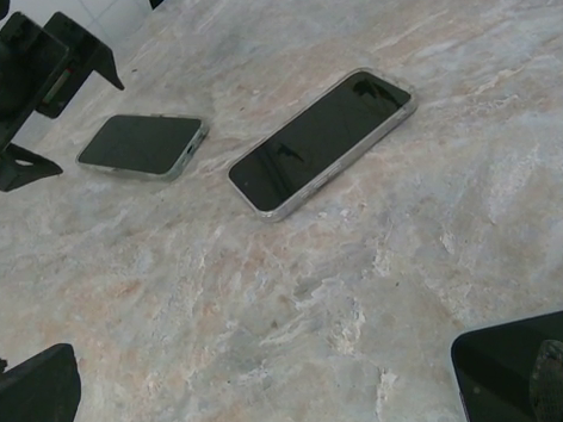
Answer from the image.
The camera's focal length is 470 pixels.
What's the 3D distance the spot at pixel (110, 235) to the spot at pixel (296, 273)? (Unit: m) 0.196
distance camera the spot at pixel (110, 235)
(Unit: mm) 417
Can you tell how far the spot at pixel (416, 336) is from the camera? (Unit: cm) 24.9
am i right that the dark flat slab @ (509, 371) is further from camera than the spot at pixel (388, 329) No.
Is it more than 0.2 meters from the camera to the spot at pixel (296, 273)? Yes.
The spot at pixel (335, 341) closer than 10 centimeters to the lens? No.
